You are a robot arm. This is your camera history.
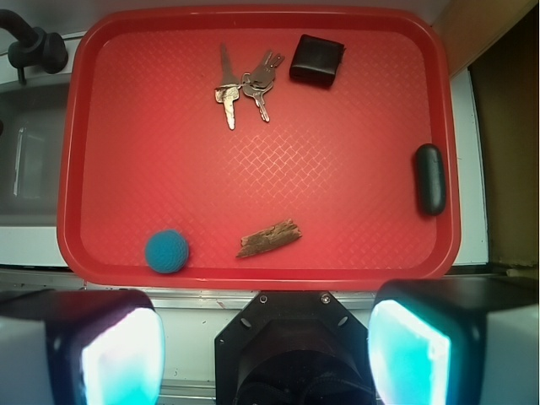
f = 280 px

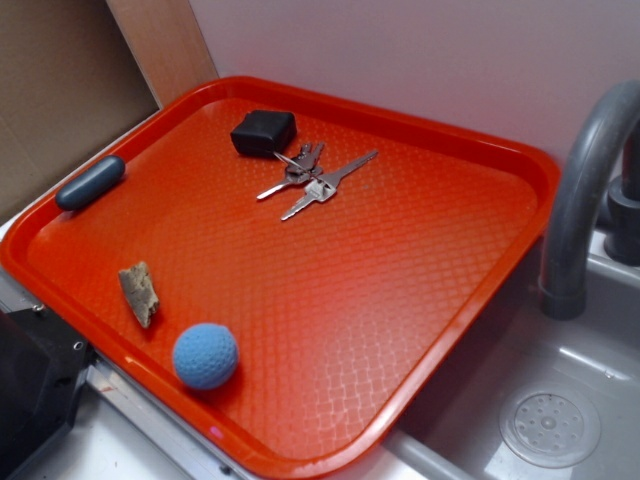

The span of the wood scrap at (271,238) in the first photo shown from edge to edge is 0.023 metres.
